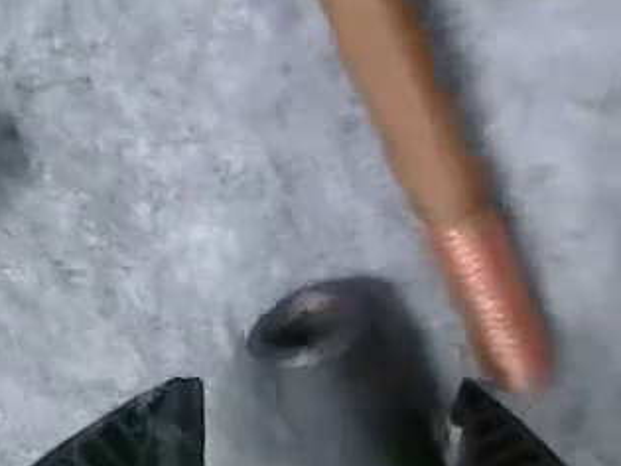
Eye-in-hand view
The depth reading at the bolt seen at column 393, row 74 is 101 millimetres.
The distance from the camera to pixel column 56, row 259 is 125 millimetres.
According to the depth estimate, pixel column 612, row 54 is 110 millimetres from the camera.
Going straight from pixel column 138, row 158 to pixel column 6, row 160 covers 18 millimetres.
